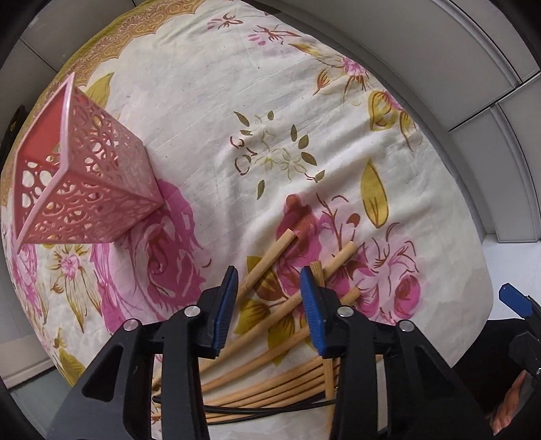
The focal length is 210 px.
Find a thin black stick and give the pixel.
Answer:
(274, 410)

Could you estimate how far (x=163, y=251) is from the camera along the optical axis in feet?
0.47

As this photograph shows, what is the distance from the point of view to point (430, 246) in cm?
14.3

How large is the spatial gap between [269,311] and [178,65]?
248mm

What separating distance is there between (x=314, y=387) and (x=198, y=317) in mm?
135

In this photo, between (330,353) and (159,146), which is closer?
(330,353)

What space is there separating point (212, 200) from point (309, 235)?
74 millimetres

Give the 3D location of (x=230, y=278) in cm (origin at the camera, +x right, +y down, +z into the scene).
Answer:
(-2.1, 2.9, 10.4)

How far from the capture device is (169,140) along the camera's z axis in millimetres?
152

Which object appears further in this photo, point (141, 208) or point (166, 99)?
point (166, 99)

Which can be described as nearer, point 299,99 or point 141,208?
point 141,208

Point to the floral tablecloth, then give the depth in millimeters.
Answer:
(277, 102), 153 millimeters

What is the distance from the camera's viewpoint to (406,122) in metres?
0.15

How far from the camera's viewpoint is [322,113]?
5.98 inches

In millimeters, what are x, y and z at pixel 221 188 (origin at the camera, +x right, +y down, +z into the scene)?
(-35, -24, 147)

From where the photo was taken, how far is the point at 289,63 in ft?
0.51

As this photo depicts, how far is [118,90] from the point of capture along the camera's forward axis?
0.508 ft

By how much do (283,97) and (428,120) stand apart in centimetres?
58.3

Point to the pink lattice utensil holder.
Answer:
(85, 183)

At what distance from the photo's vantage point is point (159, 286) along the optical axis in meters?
0.14
